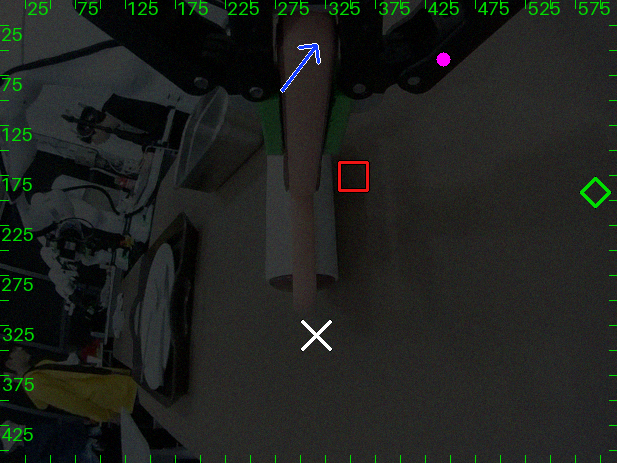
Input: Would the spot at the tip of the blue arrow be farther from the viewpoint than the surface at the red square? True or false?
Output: false
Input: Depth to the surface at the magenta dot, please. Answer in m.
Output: 0.093 metres
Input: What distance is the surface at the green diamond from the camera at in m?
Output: 0.104 metres
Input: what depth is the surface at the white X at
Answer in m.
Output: 0.228 metres
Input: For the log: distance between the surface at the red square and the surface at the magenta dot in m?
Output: 0.141 metres
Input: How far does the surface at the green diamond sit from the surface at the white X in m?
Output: 0.185 metres
